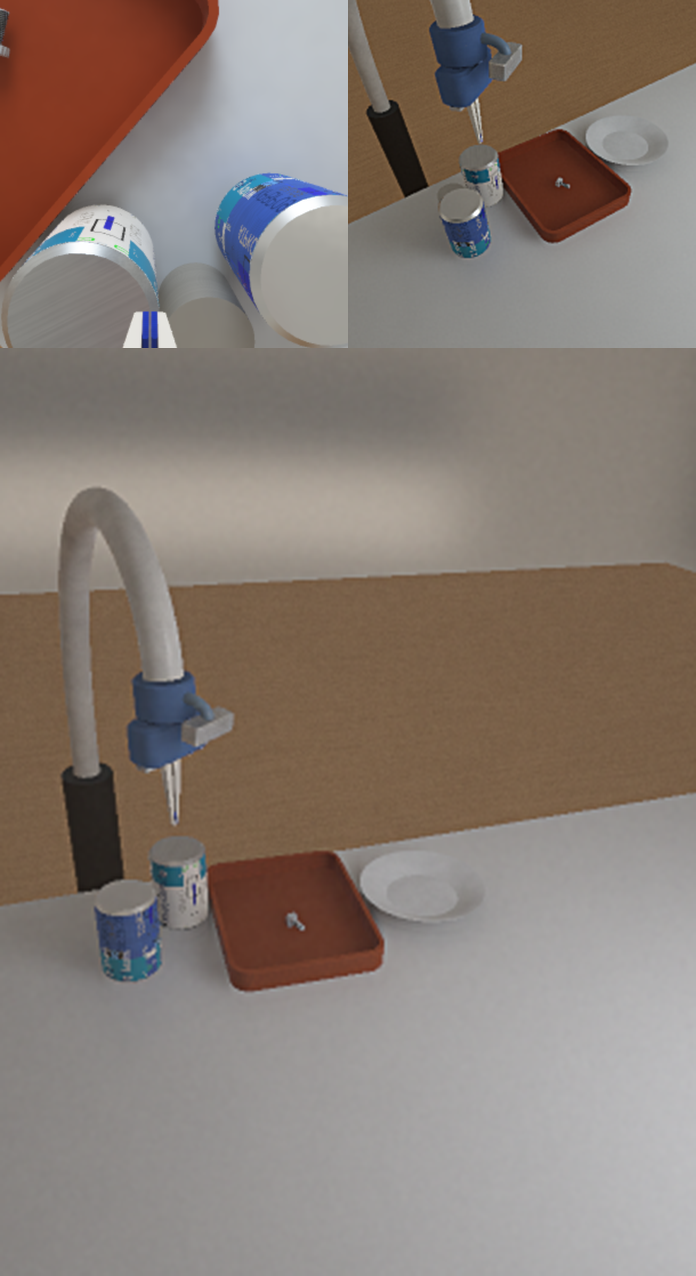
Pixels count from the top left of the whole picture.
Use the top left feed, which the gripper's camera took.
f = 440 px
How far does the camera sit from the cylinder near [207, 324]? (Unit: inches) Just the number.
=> 9.9
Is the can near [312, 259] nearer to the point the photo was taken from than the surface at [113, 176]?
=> Yes.
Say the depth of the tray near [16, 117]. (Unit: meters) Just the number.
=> 0.293
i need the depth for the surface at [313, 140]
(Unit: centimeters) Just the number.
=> 31.2
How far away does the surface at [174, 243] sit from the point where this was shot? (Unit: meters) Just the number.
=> 0.312
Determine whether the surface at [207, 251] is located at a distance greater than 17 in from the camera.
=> No.
